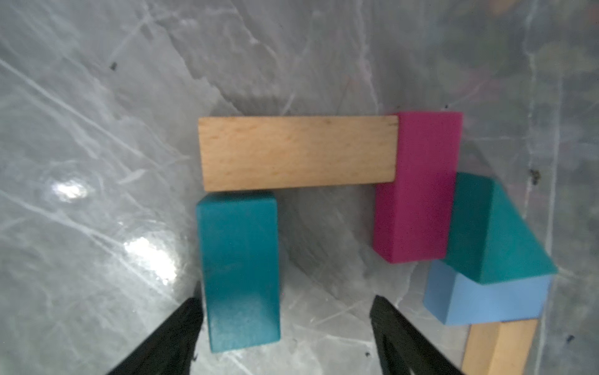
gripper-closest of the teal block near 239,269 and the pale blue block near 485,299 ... teal block
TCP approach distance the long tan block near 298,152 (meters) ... 0.009
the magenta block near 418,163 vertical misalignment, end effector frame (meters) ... up by 0.060
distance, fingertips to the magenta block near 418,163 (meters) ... 0.078
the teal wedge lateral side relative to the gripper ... right
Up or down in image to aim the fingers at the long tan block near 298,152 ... up
